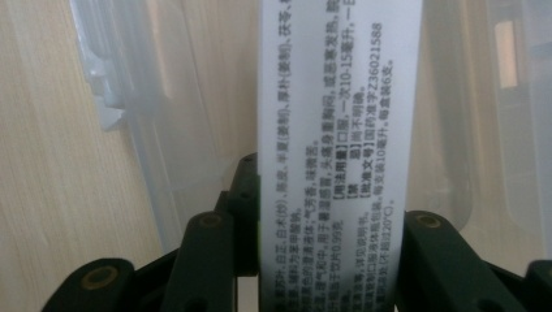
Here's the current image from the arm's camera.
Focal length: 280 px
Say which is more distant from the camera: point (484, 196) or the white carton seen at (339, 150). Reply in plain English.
Given point (484, 196) and the white carton seen at (339, 150), the farther one from the lens is point (484, 196).
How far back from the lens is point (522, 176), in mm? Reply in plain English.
Point (522, 176) lies at roughly 216 mm from the camera.
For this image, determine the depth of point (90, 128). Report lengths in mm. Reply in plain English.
In camera coordinates, point (90, 128) has a depth of 187 mm.
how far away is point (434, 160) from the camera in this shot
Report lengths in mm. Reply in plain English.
The range from the camera to point (434, 160) is 208 mm.
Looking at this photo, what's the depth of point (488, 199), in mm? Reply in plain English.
The camera's distance to point (488, 199) comes out to 216 mm.
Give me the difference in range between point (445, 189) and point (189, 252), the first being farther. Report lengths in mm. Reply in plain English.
Seen from the camera, point (445, 189) lies further off than point (189, 252) by about 148 mm.
